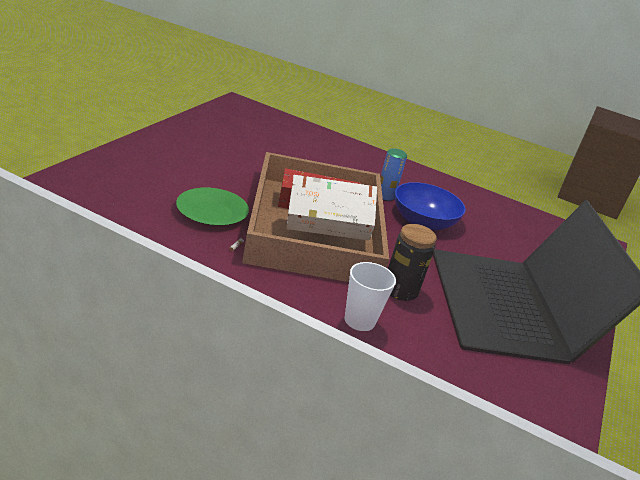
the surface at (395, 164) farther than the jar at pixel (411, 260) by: 0.36 metres
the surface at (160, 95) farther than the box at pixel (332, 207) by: 2.65 metres
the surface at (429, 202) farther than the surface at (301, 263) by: 0.36 metres
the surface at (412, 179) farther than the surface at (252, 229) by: 0.53 metres
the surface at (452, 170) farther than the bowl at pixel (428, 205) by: 2.25 metres
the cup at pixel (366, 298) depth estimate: 1.21 metres
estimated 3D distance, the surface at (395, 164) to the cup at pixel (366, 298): 0.57 metres
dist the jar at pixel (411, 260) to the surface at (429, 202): 0.46 metres
